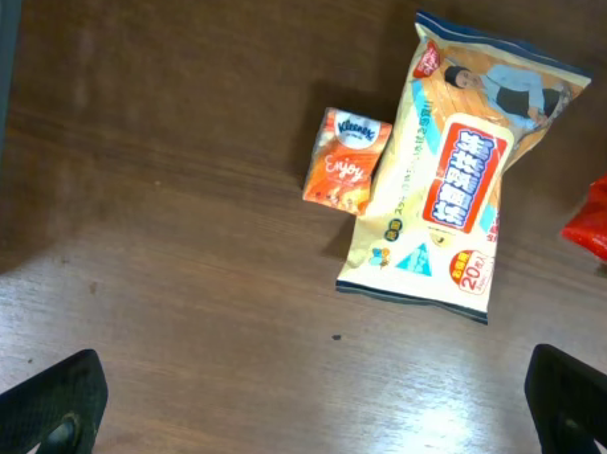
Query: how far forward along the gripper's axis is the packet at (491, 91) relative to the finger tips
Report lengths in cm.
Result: 26.1 centimetres
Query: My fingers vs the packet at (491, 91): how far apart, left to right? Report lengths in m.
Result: right: 0.129 metres
